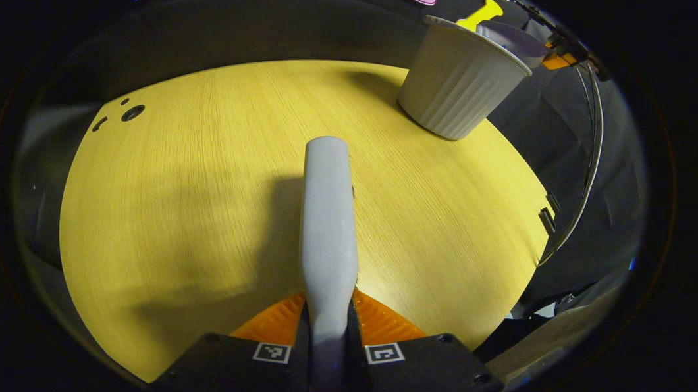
- Find the depth of the clamped broom located at 327,220.
- 0.119 m
- Let me know the depth of the yellow wooden desk located at 185,220.
- 0.163 m
- Estimate the camera's range to the spot at 427,131.
- 0.363 m
- Ranking the spot at 299,52 and the spot at 209,150 by distance from the camera, which comes out farther?
- the spot at 299,52
- Could you check if the spot at 438,239 is closer to the camera than 0.33 m? True or false?
- true
- For the spot at 225,201 and the spot at 268,102, whose distance to the camera is larger?
- the spot at 268,102
